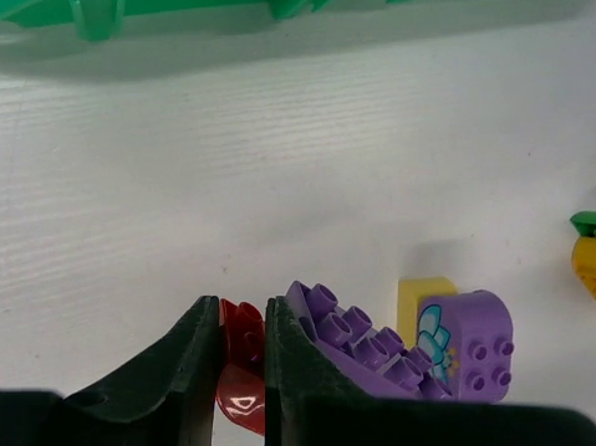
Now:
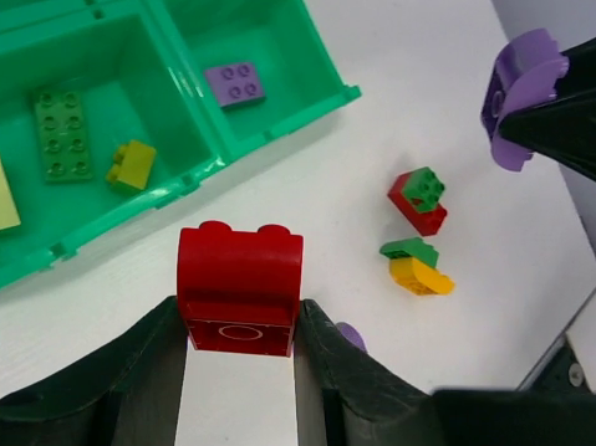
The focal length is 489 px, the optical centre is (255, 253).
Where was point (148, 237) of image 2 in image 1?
[257, 63]
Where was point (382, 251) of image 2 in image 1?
[575, 220]
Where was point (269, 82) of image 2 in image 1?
out of view
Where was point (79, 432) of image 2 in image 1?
on the gripper
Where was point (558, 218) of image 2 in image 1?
out of view
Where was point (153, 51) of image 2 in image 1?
out of view
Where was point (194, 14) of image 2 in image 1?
out of view
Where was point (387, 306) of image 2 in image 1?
[548, 298]
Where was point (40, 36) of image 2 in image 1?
out of view
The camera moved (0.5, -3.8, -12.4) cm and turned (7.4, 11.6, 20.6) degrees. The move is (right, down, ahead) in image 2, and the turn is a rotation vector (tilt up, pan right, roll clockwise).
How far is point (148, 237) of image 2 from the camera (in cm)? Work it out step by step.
Same point in image 1: (257, 63)
Lens distortion: small
With the camera's turn undone = (257, 63) rotated by (-7.4, -11.6, -20.6) degrees = (105, 155)
Parallax in y = 155 - 237 = -82 px
Pixels from centre = 155 - 253 = -98 px
Depth = (focal length * move down - pixels from centre * move ahead) / parallax = (489 * (-3.8) - (-98) * (-12.4)) / (-82) = (-1858.2 - 1215.2) / (-82) = -3073.4 / (-82) = 37.5 cm
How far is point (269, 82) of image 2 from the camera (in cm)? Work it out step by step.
Same point in image 1: out of view, so can't triangulate
Estimated depth ≈ 43.5 cm
